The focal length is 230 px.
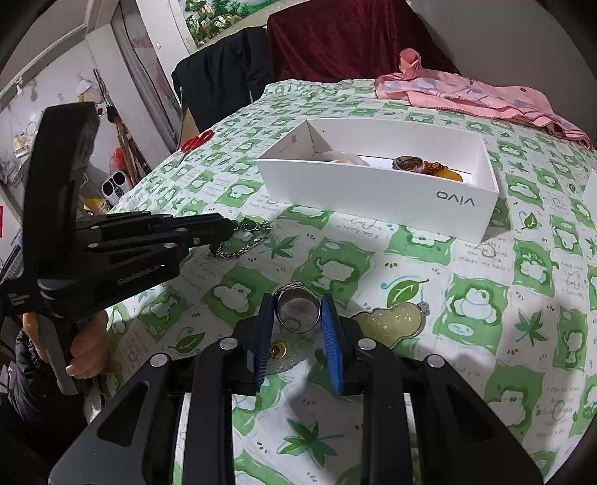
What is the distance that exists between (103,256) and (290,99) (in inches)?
21.90

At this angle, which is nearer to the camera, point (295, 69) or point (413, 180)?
point (413, 180)

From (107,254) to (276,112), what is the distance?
0.459 m

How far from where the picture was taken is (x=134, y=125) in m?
1.845

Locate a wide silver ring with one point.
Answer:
(297, 311)

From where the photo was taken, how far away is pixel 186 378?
6.0cm

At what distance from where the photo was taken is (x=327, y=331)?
0.095 meters

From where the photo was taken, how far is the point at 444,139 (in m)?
0.162

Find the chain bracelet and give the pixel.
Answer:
(243,238)

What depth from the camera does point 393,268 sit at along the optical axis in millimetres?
134

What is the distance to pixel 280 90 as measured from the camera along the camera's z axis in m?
0.594

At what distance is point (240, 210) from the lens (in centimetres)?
21.8

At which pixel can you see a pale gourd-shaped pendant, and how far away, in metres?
[392,322], 0.112 metres

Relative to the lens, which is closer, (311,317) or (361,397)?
(361,397)

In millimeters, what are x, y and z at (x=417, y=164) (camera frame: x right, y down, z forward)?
(97, -64, 159)

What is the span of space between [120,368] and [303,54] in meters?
0.797

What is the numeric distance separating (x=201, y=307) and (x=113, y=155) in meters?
2.738

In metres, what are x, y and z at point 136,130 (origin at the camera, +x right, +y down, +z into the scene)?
(-1.808, -1.284, 1.889)

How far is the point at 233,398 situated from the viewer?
0.102m

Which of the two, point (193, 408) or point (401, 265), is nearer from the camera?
point (193, 408)
